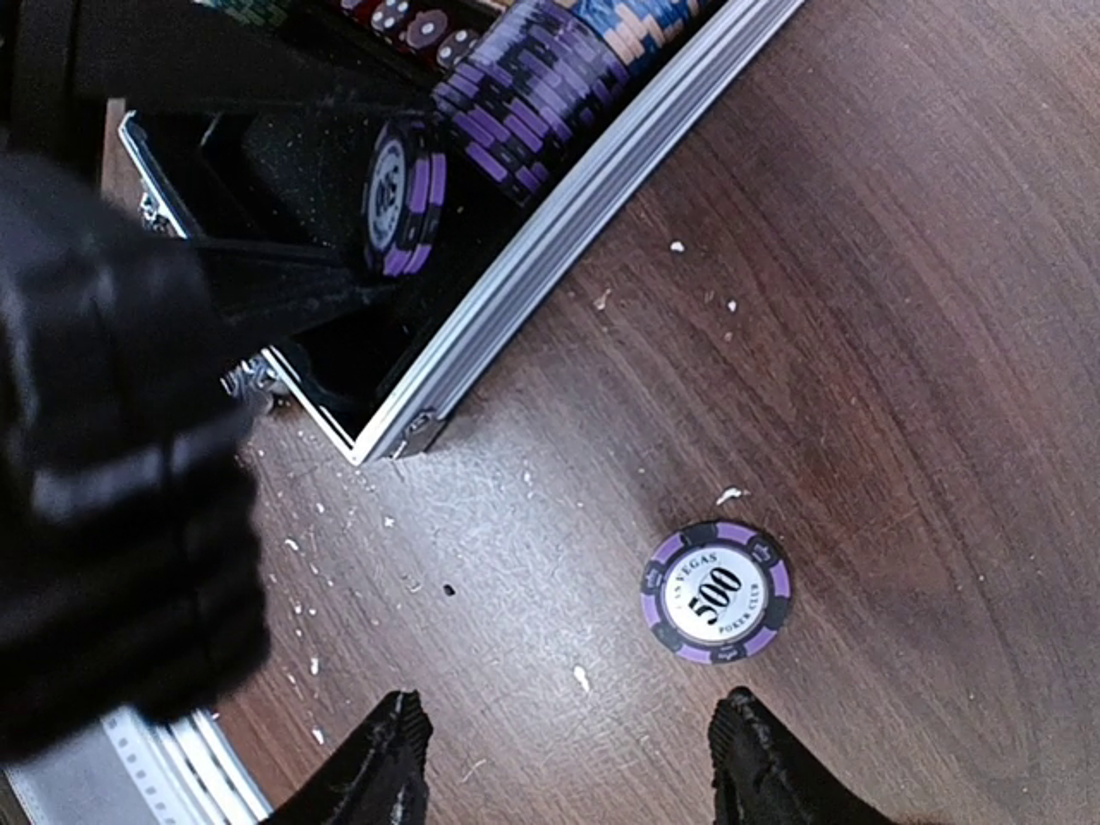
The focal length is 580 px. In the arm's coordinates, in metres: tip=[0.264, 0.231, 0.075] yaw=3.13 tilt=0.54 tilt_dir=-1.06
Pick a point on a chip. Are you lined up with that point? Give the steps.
Chip: pixel (715, 583)
Spot straight below the gripper: (635, 617)
Gap right in the image ≈ 0.022 m
Gap up in the image ≈ 0.011 m
Image right, in the arm's axes = (cos(yaw), sin(yaw)) = (cos(3.13), sin(3.13)) = (-1.000, 0.012)
Image up, in the arm's axes = (-sin(yaw), cos(yaw)) = (-0.012, -1.000)
Move = gap right × image right + gap up × image up = 0.022 × (-1.000, 0.012) + 0.011 × (-0.012, -1.000) = (-0.022, -0.011) m
Goal = tip + move = (0.264, 0.231) + (-0.022, -0.011) = (0.242, 0.220) m
Length of the move = √((-0.022)² + (-0.011)²) = 0.025 m
Lined up (within 0.02 m)? 0.025 ≥ 0.02, so no
